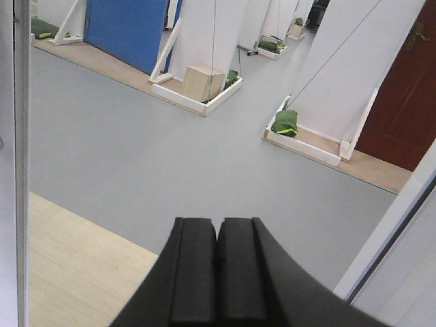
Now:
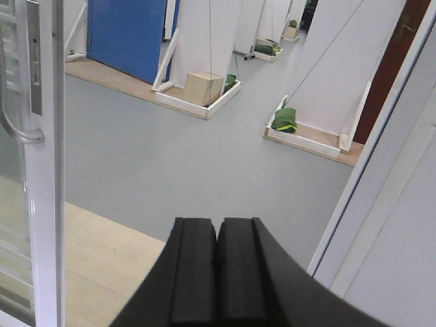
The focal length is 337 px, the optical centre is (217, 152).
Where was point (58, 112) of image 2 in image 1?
[21, 113]
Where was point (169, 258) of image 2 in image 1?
on the gripper
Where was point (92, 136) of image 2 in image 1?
[82, 127]
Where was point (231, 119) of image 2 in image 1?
[230, 117]
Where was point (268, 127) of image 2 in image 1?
[268, 129]
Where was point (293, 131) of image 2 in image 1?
[293, 135]
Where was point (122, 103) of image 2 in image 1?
[116, 93]
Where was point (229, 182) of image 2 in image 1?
[224, 186]
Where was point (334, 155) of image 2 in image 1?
[334, 163]
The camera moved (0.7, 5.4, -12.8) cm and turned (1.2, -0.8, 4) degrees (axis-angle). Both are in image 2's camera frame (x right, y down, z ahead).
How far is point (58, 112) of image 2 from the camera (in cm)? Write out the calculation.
In image 1: (21, 113)
Lens distortion: small
Corrected for the turn = (21, 113) rotated by (-1.2, 0.8, -4) degrees = (26, 134)
Parallax in x = 26 - 58 = -32 px
Pixels from centre = 26 - 217 = -191 px
Depth = (focal length * move right - pixels from centre * move ahead) / parallax = (337 * 0.7 - (-191) * (-12.8)) / (-32) = (235.9 - 2444.8) / (-32) = -2208.9 / (-32) = 69.0 cm
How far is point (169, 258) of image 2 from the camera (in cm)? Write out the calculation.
In image 1: it moves with the camera, so can't triangulate
Depth ~ 8.7 cm
